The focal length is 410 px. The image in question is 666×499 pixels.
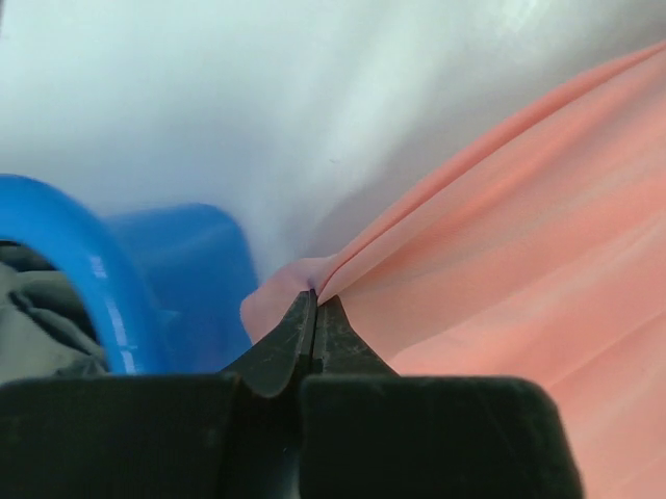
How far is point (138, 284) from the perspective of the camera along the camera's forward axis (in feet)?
0.369

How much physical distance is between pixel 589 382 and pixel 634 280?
0.177 feet

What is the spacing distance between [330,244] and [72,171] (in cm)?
17.1

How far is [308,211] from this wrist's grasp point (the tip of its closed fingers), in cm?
8.0

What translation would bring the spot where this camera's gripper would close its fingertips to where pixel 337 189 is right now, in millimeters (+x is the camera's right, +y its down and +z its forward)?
(7, -50, 61)

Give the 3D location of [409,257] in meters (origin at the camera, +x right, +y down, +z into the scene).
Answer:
(0.033, 0.001, 0.181)

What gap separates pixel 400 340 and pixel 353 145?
98 millimetres

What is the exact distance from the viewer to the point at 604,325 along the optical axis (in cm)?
18.2

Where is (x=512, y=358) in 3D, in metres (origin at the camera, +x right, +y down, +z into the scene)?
(0.084, 0.049, 0.192)

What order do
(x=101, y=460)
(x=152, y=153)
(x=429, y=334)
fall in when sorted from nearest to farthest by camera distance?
(x=101, y=460)
(x=429, y=334)
(x=152, y=153)

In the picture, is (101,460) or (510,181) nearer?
(101,460)

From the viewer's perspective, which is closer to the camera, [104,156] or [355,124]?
[355,124]

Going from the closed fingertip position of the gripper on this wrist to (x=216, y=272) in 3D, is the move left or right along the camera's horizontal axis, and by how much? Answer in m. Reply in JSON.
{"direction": "left", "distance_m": 0.047}

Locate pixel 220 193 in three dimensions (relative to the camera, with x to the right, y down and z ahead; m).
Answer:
(-0.065, -0.035, 0.230)

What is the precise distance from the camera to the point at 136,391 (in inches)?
1.31

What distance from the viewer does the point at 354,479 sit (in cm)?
2.9

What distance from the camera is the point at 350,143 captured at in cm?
20.1

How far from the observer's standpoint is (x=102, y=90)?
229mm

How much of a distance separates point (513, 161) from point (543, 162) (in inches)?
0.49

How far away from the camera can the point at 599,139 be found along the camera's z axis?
0.157 metres

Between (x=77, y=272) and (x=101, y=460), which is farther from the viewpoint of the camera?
(x=77, y=272)

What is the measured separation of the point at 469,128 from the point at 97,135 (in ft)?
0.690

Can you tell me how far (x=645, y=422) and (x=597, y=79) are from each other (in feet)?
0.526

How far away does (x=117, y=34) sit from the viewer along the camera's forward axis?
216 millimetres

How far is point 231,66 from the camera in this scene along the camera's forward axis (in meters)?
0.205

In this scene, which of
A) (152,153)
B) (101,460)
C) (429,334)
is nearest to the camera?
(101,460)

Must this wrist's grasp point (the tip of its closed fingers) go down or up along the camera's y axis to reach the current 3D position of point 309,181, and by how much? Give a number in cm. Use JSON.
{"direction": "up", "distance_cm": 5.5}
